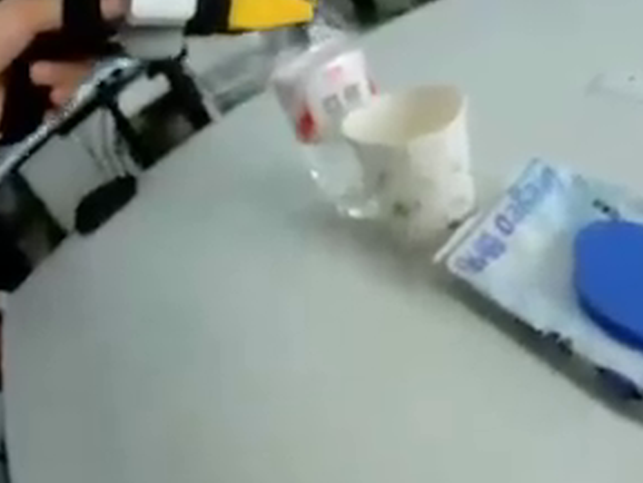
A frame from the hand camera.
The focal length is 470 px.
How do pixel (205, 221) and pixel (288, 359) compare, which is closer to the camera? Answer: pixel (288, 359)
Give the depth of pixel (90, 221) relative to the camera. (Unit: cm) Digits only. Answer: 53.5
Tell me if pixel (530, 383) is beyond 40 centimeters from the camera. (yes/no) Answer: no
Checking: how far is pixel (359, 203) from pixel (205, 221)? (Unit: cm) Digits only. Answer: 15.9
